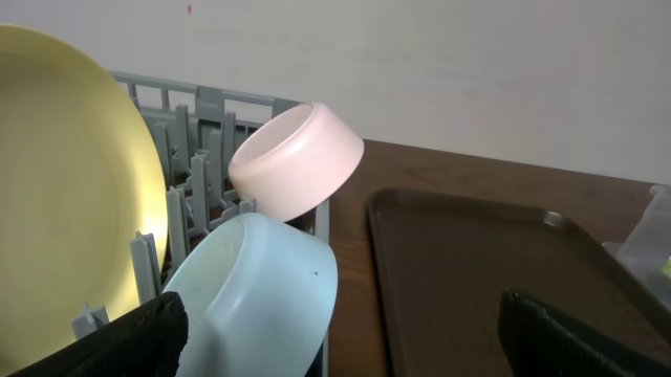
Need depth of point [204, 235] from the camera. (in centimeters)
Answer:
32.4
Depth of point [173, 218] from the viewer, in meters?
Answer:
0.255
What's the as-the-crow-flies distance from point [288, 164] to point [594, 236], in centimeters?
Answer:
45.8
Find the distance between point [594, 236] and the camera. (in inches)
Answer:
18.4
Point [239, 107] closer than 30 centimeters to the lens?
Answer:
no
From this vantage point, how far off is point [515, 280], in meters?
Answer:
0.361
